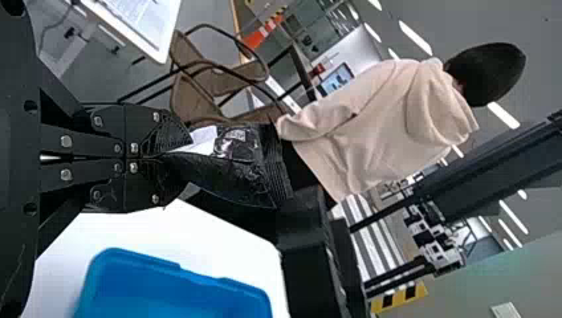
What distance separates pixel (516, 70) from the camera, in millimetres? about 927 mm
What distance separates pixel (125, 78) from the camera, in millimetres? about 1873 mm
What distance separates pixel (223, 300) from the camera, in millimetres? about 483 mm
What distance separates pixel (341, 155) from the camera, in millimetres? about 1061 mm
